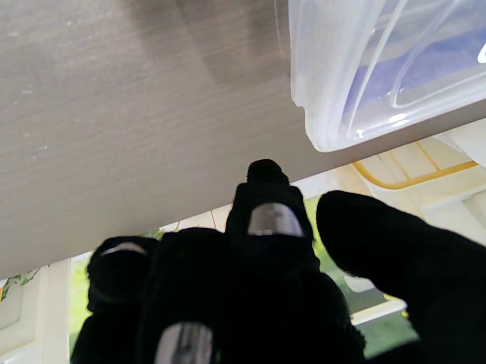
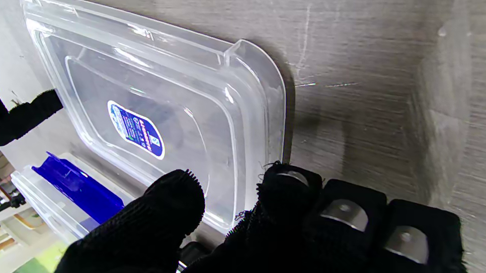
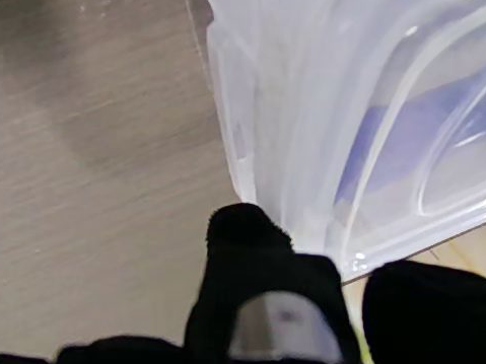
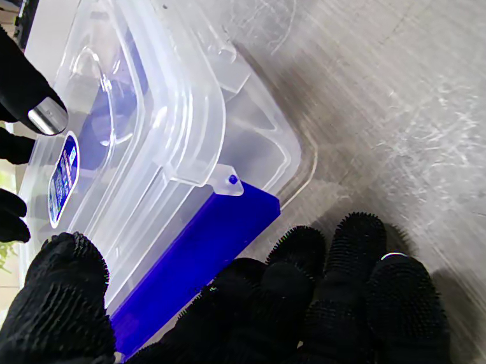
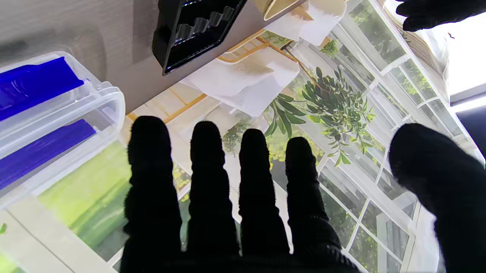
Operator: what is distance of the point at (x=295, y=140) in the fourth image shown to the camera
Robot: 152 mm
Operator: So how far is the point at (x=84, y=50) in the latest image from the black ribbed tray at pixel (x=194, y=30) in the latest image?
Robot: 137 mm
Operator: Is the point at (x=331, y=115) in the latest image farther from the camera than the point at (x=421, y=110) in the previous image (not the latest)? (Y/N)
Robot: Y
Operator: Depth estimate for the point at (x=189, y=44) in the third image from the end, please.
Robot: 181 mm
